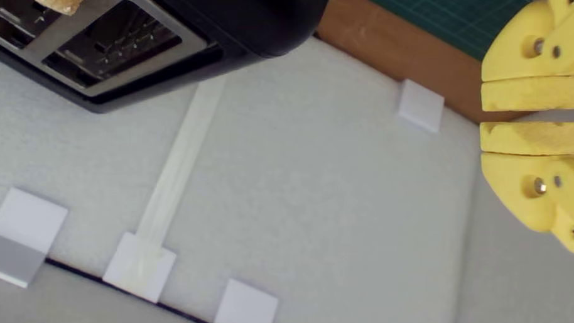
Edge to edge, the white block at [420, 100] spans 8 centimetres.
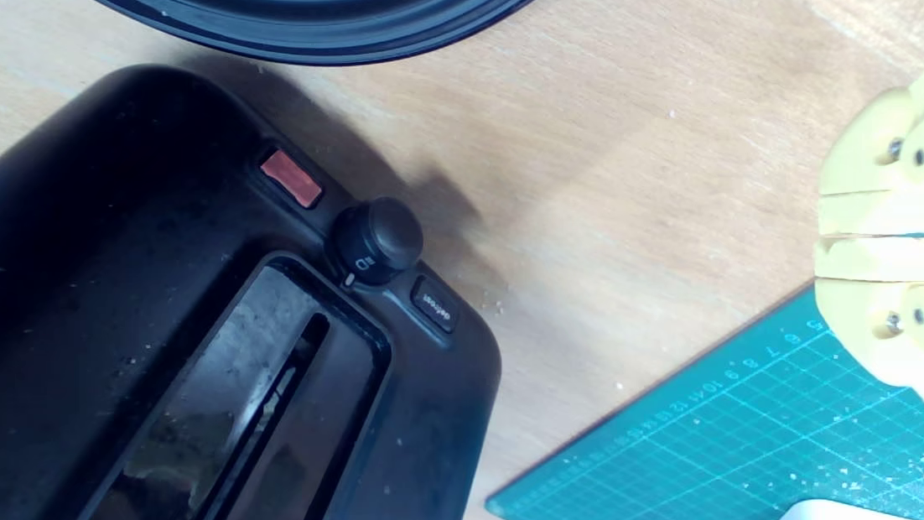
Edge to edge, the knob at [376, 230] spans 4 centimetres.
